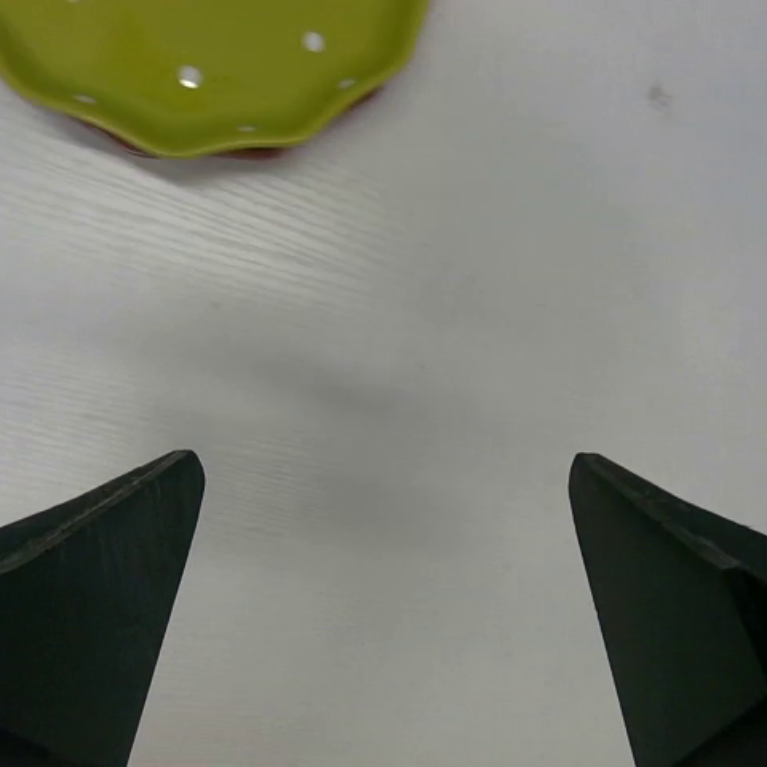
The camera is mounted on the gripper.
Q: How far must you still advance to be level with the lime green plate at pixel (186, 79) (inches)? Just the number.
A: 6.3
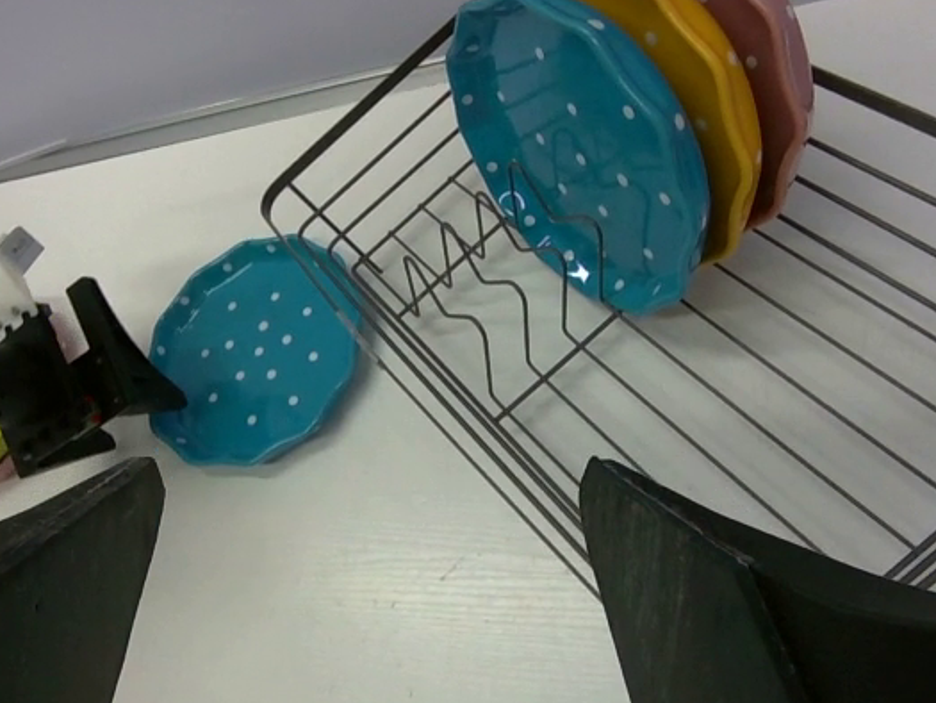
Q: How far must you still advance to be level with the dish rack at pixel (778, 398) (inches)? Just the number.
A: 6.4
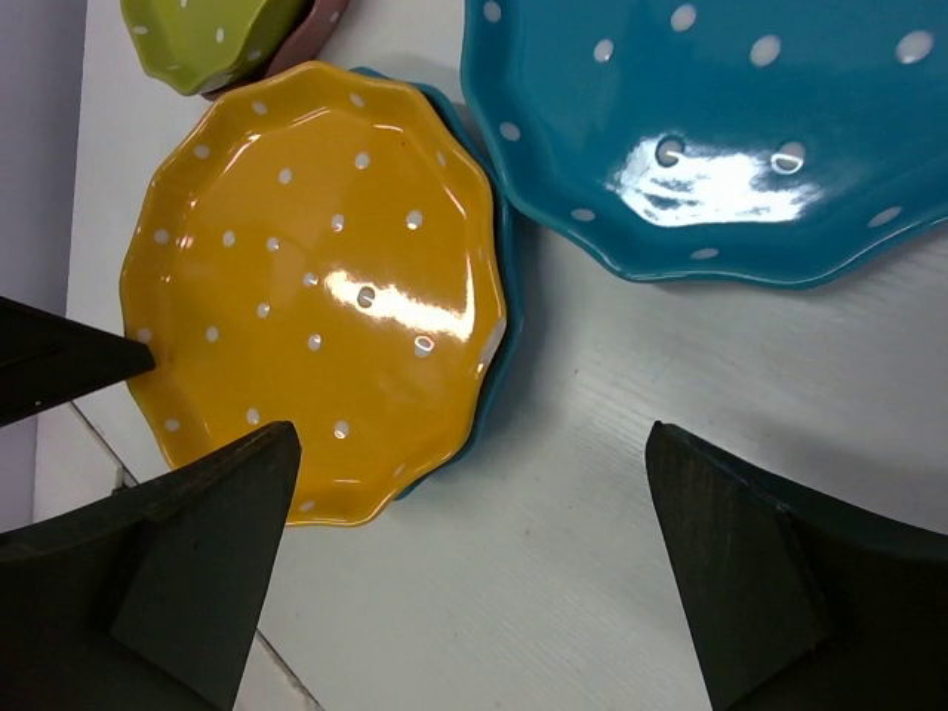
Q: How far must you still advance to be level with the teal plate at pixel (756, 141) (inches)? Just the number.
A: 3.2
